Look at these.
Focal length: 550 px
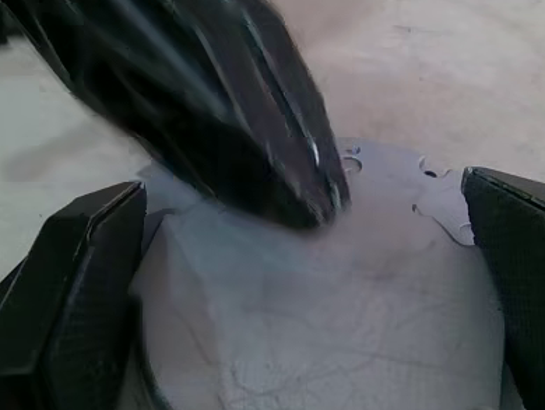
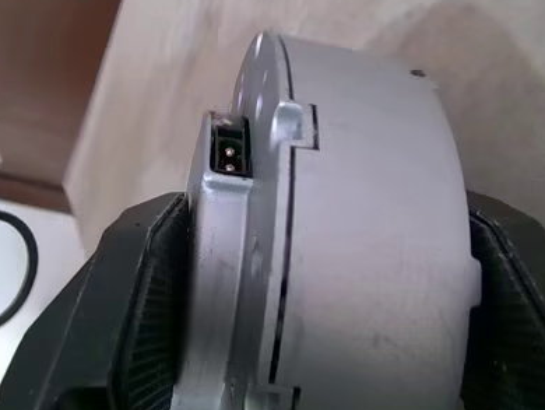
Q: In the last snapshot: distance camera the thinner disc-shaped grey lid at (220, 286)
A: 7.9 centimetres
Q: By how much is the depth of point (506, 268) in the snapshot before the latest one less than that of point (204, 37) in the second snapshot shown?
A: 20.0 centimetres
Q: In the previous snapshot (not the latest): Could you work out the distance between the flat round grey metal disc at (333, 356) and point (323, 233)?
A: 2.1 centimetres
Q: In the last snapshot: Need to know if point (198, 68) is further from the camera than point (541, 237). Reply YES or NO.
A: YES
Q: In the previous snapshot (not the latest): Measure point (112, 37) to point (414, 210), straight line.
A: 5.9 centimetres
